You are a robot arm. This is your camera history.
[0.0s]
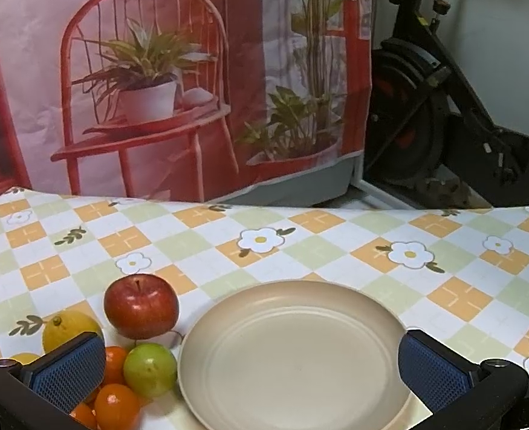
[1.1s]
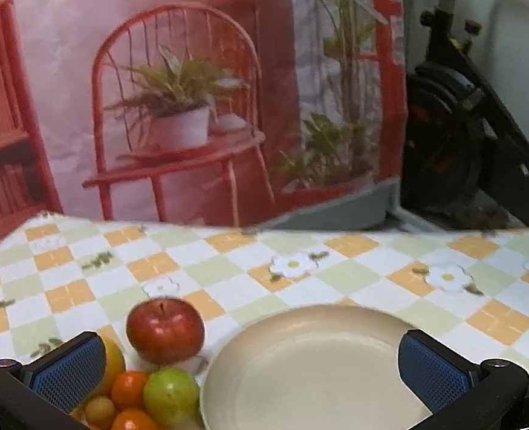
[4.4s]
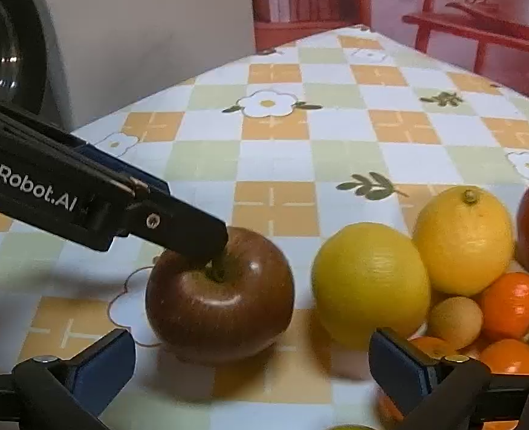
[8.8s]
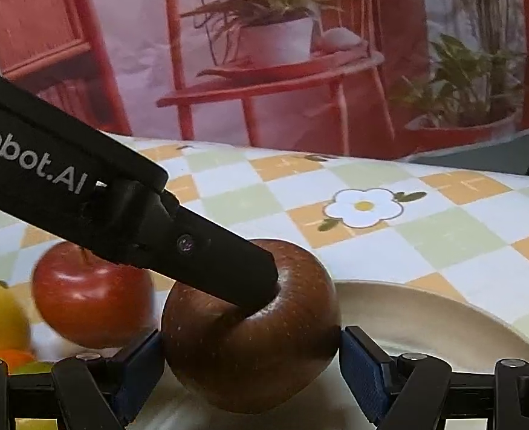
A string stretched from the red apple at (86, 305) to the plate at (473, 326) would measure 17.5cm.
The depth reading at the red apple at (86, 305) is 19.9cm.
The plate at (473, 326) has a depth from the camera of 17.1cm.
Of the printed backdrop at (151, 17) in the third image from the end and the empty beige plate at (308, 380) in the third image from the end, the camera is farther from the printed backdrop.
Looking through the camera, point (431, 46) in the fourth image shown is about 87.6cm away.
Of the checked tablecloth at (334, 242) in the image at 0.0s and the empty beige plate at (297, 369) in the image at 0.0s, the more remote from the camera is the checked tablecloth.
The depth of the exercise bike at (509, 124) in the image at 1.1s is 112.2cm.
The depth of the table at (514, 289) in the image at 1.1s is 43.4cm.
